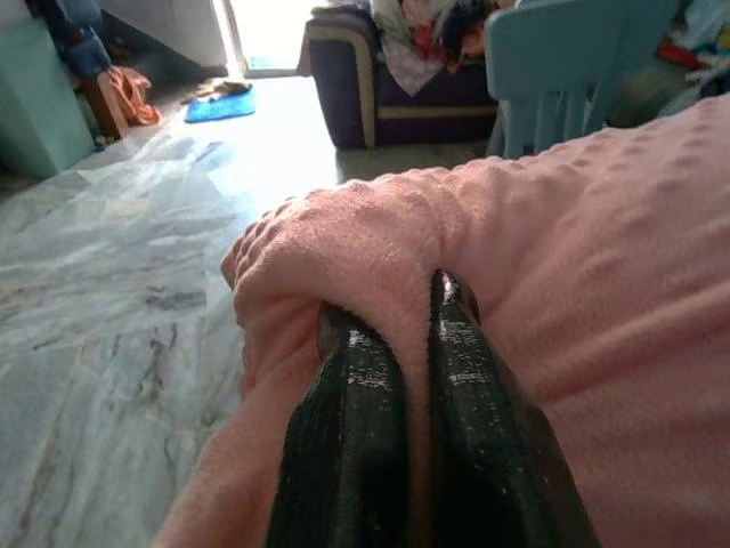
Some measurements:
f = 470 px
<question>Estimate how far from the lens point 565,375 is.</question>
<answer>0.090 m</answer>
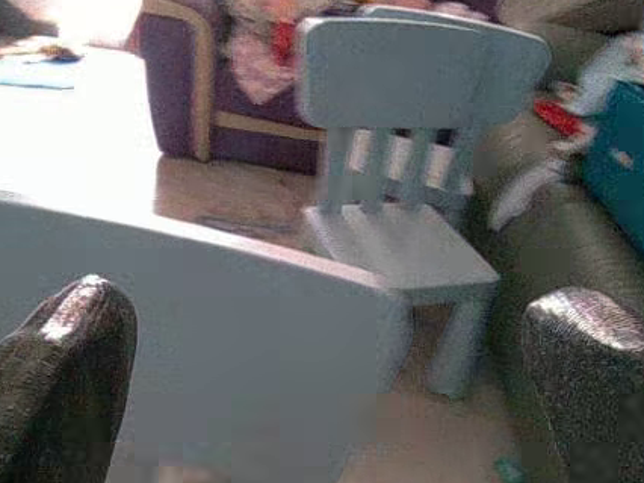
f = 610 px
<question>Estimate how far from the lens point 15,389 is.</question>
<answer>0.064 m</answer>
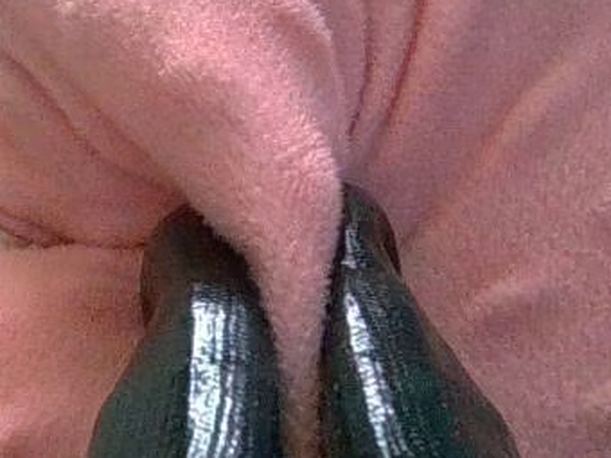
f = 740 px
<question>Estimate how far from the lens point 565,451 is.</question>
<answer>0.086 m</answer>
